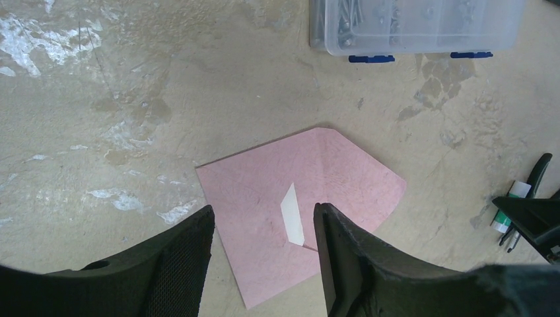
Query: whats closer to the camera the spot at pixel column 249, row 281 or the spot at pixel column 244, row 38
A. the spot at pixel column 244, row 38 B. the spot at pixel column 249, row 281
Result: A
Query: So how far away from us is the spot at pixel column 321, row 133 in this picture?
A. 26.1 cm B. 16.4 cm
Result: A
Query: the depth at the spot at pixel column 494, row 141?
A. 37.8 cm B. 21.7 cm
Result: A
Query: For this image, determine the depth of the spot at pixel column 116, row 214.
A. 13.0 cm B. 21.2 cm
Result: B
